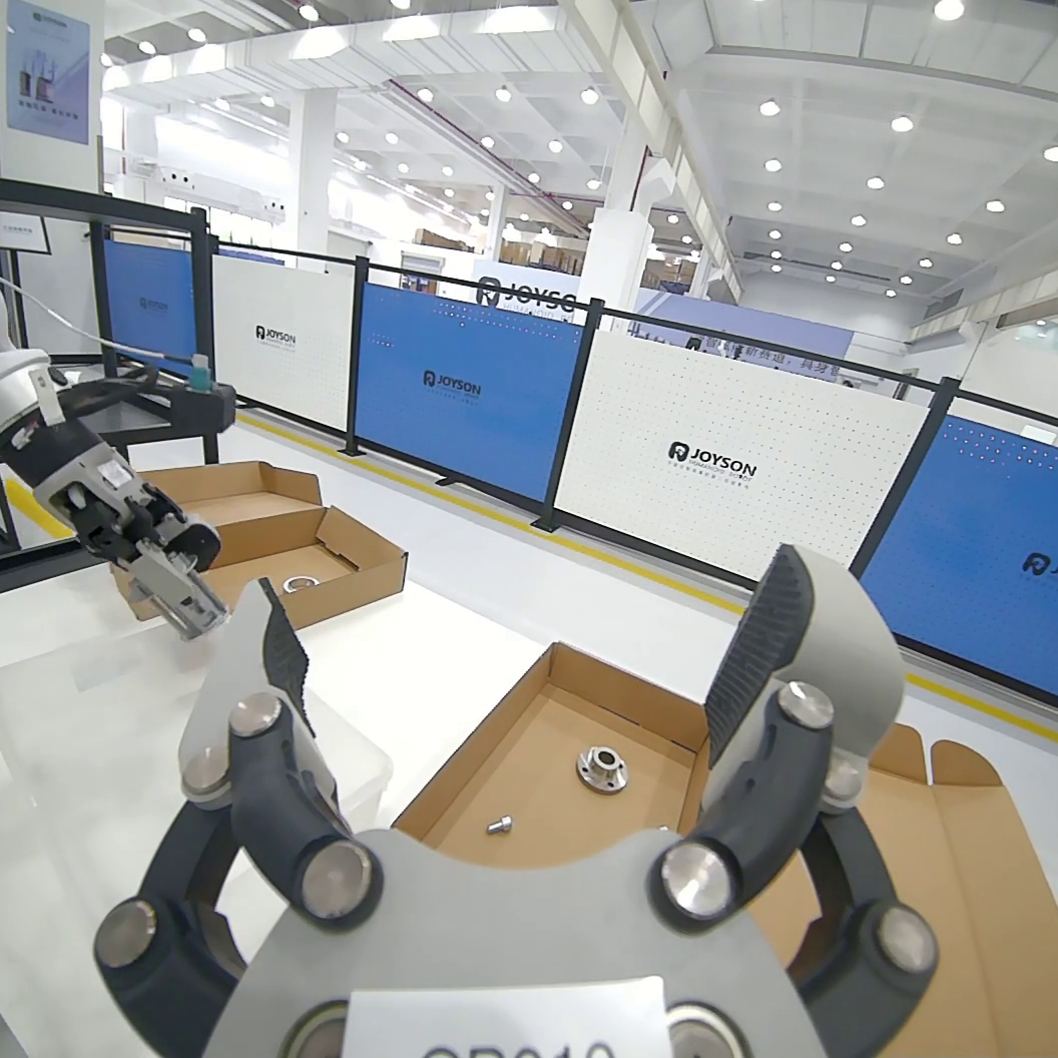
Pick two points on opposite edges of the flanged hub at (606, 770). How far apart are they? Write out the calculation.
Real size ≈ 5.0 cm
Endpoints: (577, 770), (627, 770)
Apparent size = 627 - 577 = 50 px
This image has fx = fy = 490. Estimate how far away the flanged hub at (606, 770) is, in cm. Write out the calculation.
Depth = focal length * real size / apparent size = 490 * 5.0 / 50 = 49.0 cm
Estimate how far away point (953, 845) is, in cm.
37.3
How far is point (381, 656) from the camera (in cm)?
59.9
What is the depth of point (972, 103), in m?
2.54
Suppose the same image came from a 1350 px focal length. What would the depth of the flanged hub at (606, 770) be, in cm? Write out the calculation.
Depth = focal length * real size / apparent size = 1350 * 5.0 / 50 = 135.0 cm
